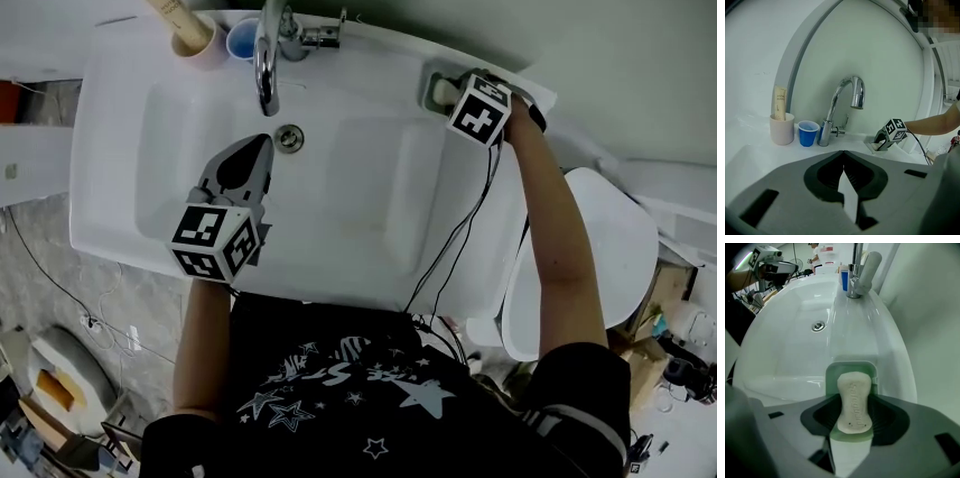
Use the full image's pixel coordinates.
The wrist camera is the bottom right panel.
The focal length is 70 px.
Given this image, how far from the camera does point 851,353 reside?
0.139 meters

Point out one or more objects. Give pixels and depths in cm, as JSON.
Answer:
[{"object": "green soap dish", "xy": [850, 368], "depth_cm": 12.5}]

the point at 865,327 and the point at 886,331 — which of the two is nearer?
the point at 886,331

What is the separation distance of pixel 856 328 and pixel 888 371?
12.4 centimetres

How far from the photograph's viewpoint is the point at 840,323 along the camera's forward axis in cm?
17.4

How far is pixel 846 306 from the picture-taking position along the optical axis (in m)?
0.193

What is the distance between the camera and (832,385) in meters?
0.127

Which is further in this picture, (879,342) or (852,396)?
(879,342)

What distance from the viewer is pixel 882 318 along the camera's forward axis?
0.413ft

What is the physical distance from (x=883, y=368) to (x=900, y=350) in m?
0.045

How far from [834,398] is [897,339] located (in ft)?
0.489

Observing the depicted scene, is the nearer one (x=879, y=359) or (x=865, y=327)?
(x=879, y=359)

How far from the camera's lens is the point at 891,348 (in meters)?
0.104

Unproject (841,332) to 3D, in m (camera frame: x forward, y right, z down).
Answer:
(0.164, -0.003, -0.069)

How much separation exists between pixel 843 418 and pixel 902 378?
4.43 inches

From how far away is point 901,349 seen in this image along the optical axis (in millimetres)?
96

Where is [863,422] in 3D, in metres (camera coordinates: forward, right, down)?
(0.082, 0.029, 0.095)

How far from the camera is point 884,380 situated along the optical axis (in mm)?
108
